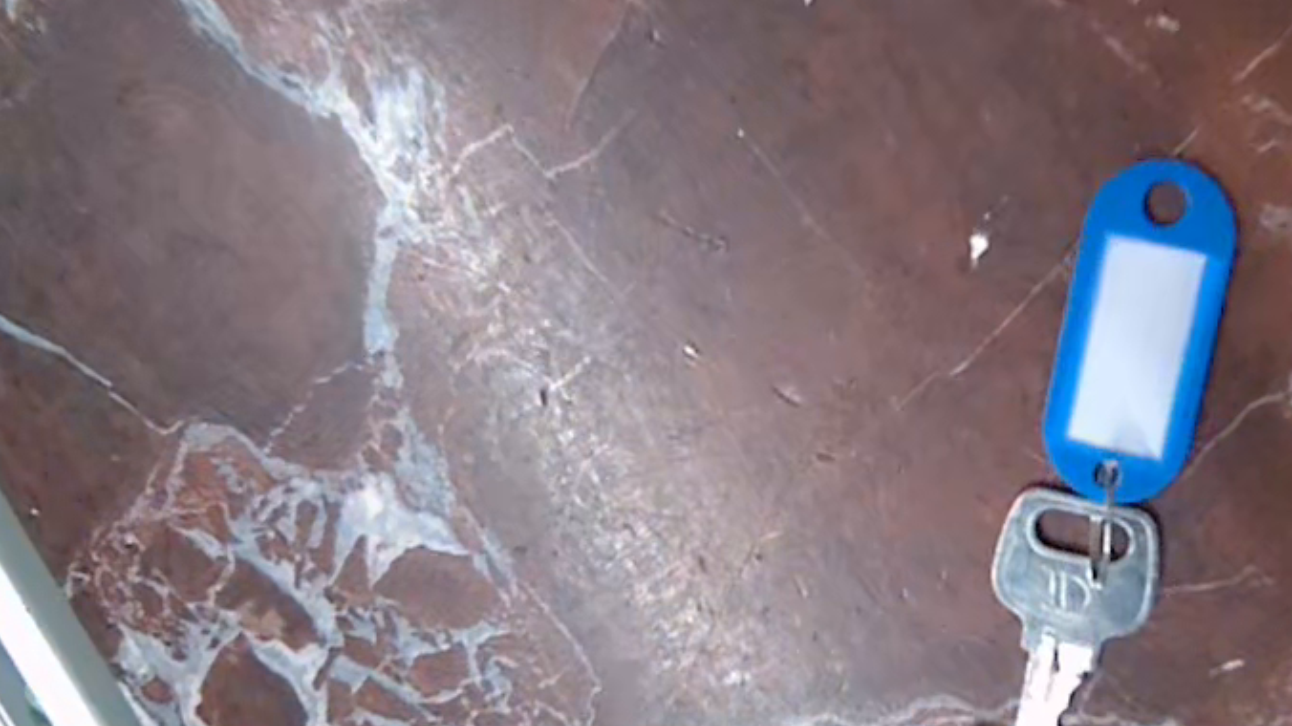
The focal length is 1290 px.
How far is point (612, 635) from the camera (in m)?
0.224
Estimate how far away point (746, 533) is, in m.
0.216
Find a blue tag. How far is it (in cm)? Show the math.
Position in the image: (1149, 279)
Edge pixels: (1067, 315), (1212, 348)
Size in the image = √((1212 − 1067)² + (348 − 315)²) = 149 px
Physical size ≈ 2.2 cm
Depth = focal length × physical size ÷ size in the image = 1290 × 2.2 ÷ 149 = 19.0 cm
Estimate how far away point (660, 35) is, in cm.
20.6
